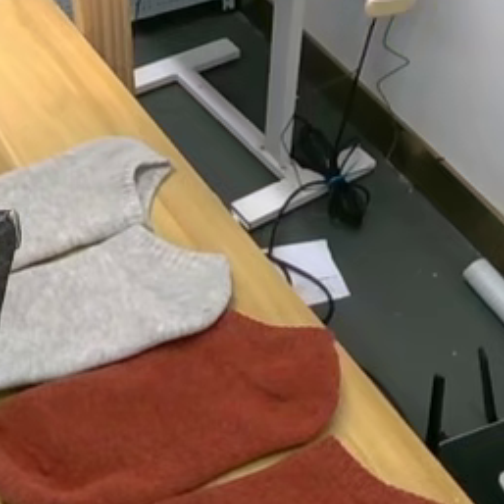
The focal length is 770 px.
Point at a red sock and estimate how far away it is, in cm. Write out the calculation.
Location: (102, 444)
Edge pixels: (136, 356), (187, 488)
Span in the image = sqrt((187 - 136)^2 + (488 - 356)^2) = 142 px
Actual span: about 7.0 cm
Distance = focal length * actual span / span in the image = 770 * 7.0 / 142 = 38.0 cm
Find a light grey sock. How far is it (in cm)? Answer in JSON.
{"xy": [89, 308], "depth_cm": 41.0}
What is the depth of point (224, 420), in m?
0.363
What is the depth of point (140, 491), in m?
0.332
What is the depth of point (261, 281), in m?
0.432
